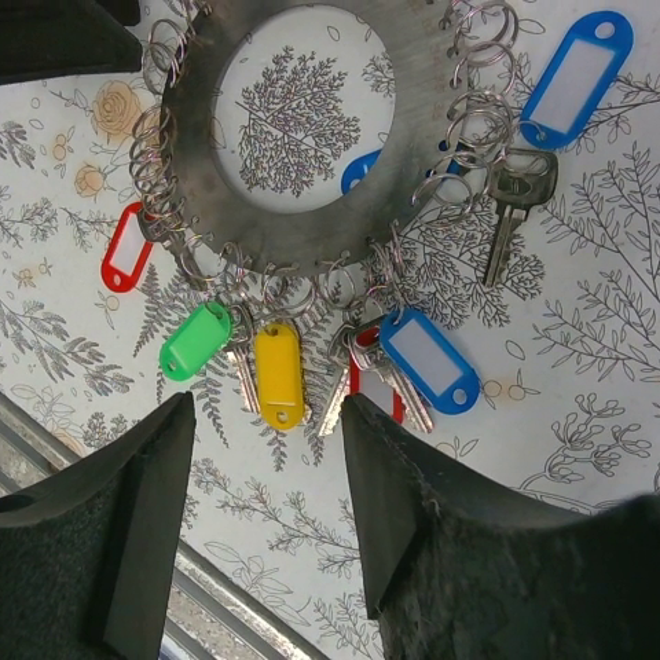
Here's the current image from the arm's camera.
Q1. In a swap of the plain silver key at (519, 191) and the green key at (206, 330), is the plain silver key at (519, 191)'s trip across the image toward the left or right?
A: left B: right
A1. A

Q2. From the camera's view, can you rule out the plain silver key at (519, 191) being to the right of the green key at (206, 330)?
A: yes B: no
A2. B

